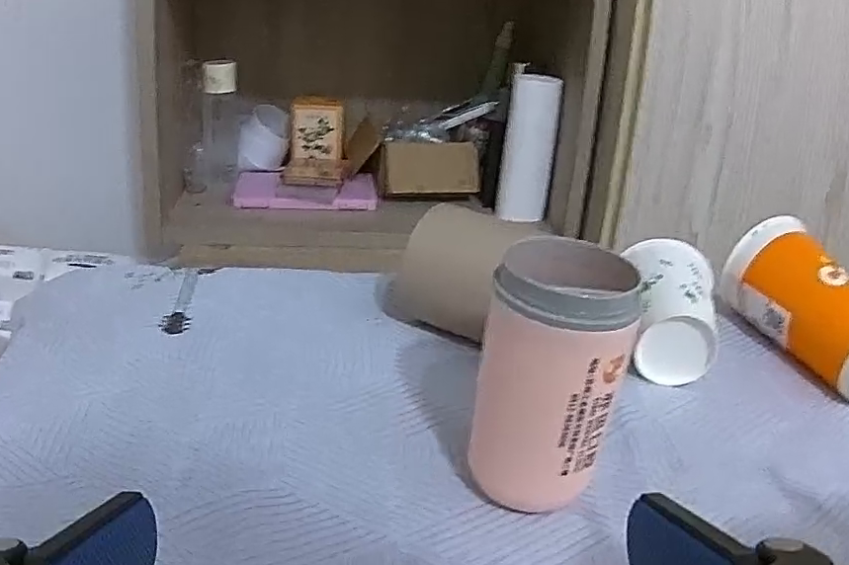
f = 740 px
(1) The gripper is over the pink cup located at (563,308) and must go to the orange paper cup located at (783,282). Which way across the image should it move, left or right?
Solution: right
(2) If an outpainting tool extended the scene outward past the wardrobe located at (810,71), away from the pink cup located at (563,308), which border would grow, right or left?
Solution: right
(3) If you set aside whichever of the pink cup located at (563,308) and the wardrobe located at (810,71) is farther from the camera, is the pink cup located at (563,308) what remains?
Solution: yes
(4) Using a heat-style depth colormap where near is light and far is dark, would the pink cup located at (563,308) or the wardrobe located at (810,71) be the darker patch? Answer the wardrobe located at (810,71) or the pink cup located at (563,308).
Solution: the wardrobe
